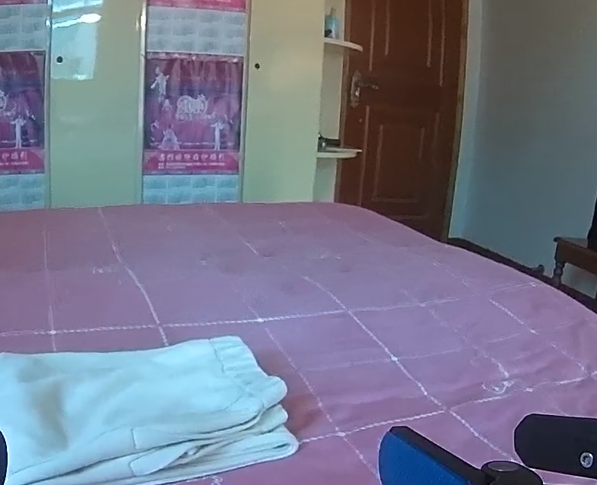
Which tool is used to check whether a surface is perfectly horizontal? A spirit level
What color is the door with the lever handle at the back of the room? Reddish brown
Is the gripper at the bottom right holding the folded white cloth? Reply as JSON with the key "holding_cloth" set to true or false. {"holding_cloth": false}
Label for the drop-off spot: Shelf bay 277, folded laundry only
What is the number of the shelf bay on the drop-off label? The label gives shelf bay 277.
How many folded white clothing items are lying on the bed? Just one
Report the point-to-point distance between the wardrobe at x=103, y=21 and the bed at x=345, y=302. Around 1.51 metres
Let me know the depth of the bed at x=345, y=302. Around 0.98 metres
